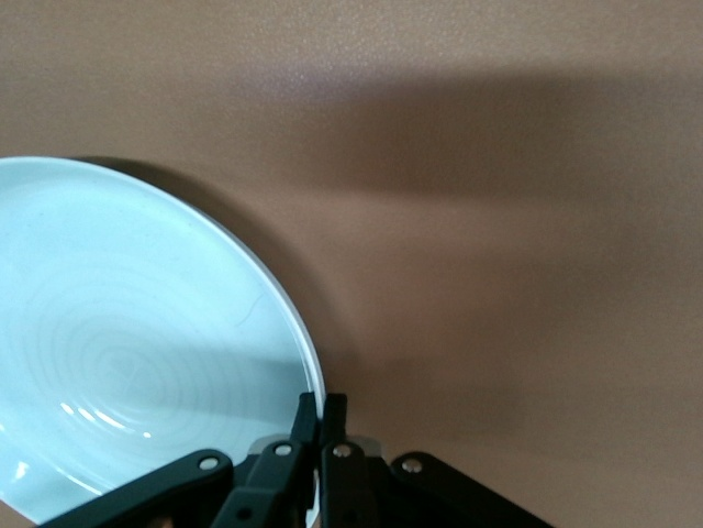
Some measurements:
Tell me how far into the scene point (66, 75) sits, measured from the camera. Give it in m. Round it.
That's 0.13 m.
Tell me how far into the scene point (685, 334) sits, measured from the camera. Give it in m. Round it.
That's 0.13 m.
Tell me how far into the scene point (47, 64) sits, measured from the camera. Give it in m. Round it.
That's 0.13 m.
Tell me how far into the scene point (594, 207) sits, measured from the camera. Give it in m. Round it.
That's 0.12 m.
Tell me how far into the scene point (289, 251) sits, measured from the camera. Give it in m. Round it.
That's 0.14 m.
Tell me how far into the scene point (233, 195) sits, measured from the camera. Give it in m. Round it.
That's 0.14 m.
